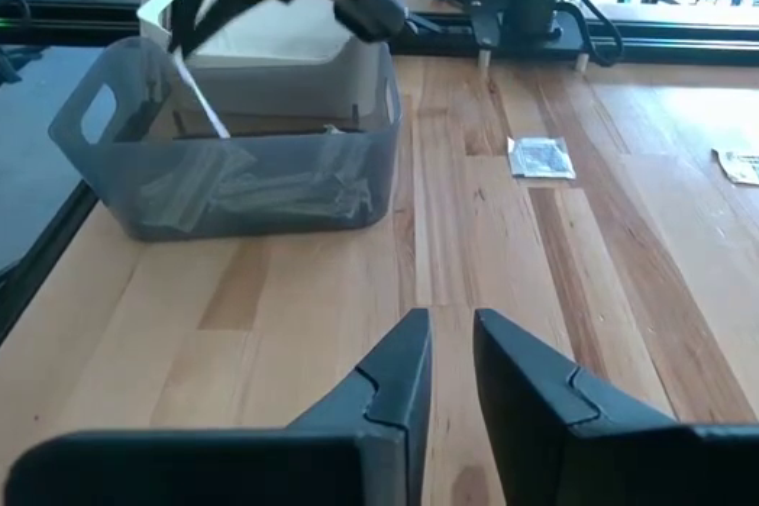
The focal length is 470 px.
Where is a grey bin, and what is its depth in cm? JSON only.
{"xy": [296, 177], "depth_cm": 28.8}
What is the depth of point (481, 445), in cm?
22.5
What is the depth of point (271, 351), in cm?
25.6
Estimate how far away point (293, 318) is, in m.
0.271
